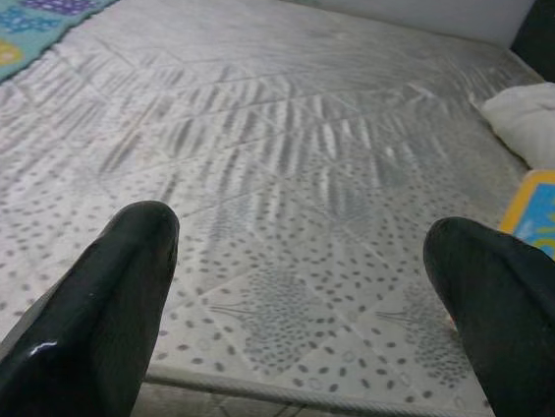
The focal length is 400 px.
**How far away does pixel (249, 402) sit from the point where this was shot in cm?**
31.7

**Depth reading at pixel (154, 189) in cm?**
48.2

**Which sits closer to the camera, pixel (540, 102) or pixel (223, 289), in this frame?**
pixel (223, 289)

